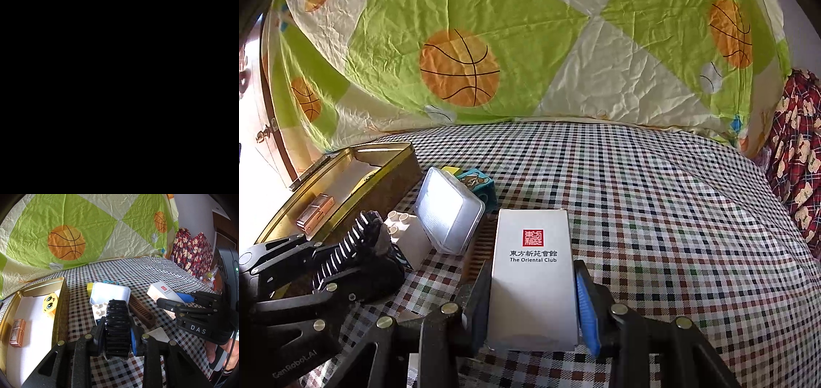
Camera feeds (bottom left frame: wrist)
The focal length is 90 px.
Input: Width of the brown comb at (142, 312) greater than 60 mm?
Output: No
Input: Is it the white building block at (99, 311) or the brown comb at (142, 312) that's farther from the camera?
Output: brown comb
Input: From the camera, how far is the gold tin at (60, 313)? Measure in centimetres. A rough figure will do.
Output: 13
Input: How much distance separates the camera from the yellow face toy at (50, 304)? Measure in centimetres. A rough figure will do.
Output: 15
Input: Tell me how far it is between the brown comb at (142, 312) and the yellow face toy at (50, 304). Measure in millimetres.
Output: 187
